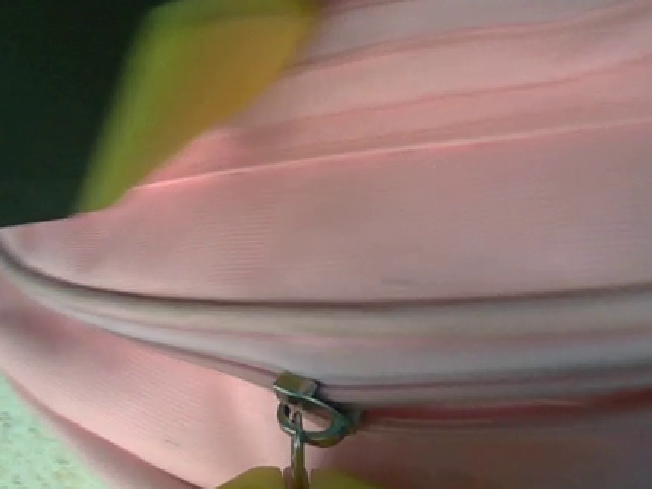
Prompt: What distance is point <517, 223> from the camera at, in inches? Answer in a sentence.
Response: I'd say 3.0 inches.

Prompt: slider visible?
Response: yes

Prompt: Point <41, 450> — depth, in inches? Tell me briefly.
Response: About 9.1 inches.

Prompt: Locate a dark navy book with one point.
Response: I can't see the dark navy book here.

